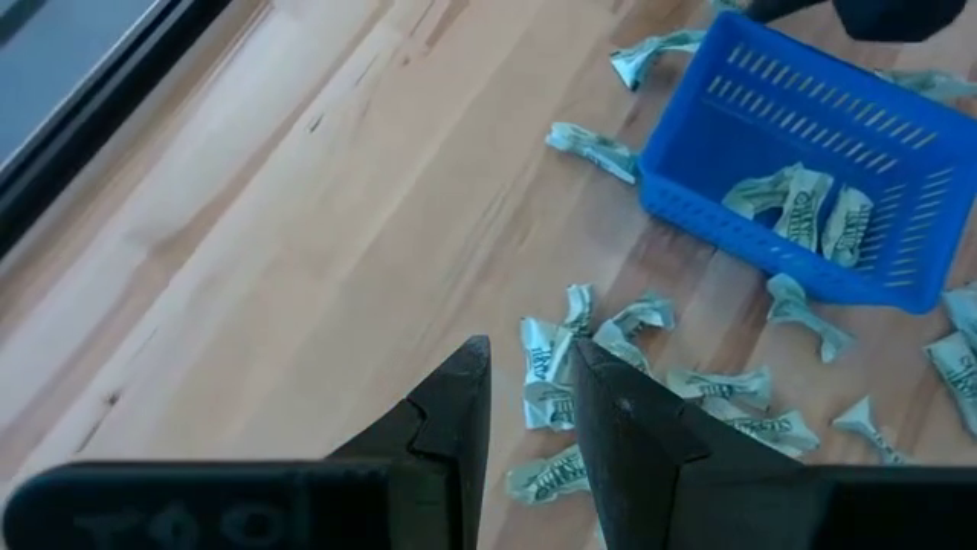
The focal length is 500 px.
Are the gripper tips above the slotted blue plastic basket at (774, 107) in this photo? No
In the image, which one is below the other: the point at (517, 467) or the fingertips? The point at (517, 467)
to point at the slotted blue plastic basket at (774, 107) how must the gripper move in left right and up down 16.3 cm to the right; 5.2 cm up
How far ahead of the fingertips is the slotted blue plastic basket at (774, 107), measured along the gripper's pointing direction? Approximately 22.4 cm
